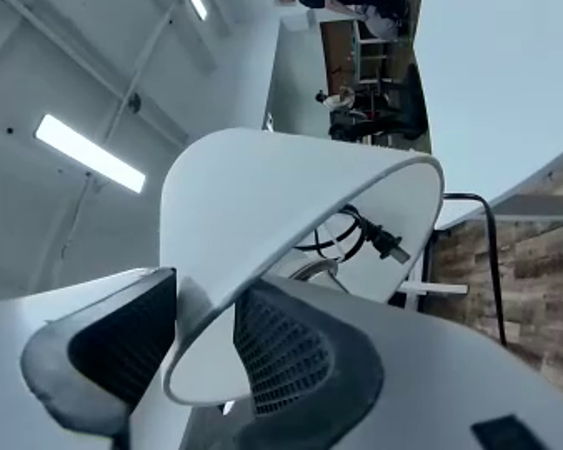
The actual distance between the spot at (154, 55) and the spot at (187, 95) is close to 1.02 m.
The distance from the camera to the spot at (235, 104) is 3.69 m.
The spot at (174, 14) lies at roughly 2.62 m from the camera.
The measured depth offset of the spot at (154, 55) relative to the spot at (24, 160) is 1.08 m.
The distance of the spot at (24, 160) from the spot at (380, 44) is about 6.02 m.
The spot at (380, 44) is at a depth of 4.17 m.
